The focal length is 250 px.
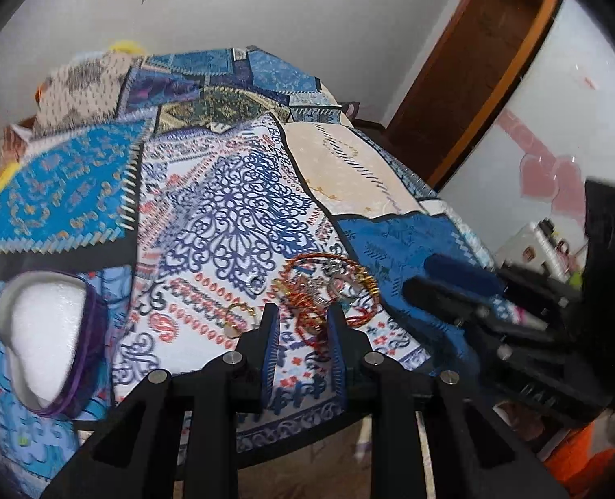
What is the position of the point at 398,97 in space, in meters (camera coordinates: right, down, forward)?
(0.813, -1.351, 1.821)

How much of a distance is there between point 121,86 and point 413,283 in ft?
2.063

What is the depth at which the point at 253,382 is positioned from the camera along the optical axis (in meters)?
0.072

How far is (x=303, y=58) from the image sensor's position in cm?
125.9

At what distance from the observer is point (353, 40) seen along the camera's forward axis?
1232mm

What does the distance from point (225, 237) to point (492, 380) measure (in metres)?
0.164

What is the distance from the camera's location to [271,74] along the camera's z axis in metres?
0.565

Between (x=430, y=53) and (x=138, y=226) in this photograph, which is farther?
(x=430, y=53)

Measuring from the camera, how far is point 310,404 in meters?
0.103

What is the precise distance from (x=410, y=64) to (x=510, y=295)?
7.398 ft

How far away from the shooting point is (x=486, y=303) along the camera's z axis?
103 millimetres

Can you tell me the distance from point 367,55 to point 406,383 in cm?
200.1

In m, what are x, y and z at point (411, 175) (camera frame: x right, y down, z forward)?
(0.167, -0.118, 0.364)

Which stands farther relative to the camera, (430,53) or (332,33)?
(430,53)

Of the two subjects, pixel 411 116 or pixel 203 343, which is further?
pixel 411 116

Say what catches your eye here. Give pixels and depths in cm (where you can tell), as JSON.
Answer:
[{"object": "brown wooden door", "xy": [466, 80], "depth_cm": 121.0}, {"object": "gold earring", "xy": [238, 317], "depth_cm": 13.2}, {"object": "small silver ring", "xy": [256, 283]}]

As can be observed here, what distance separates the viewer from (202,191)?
0.591 ft

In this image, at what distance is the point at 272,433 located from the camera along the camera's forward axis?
0.089 m
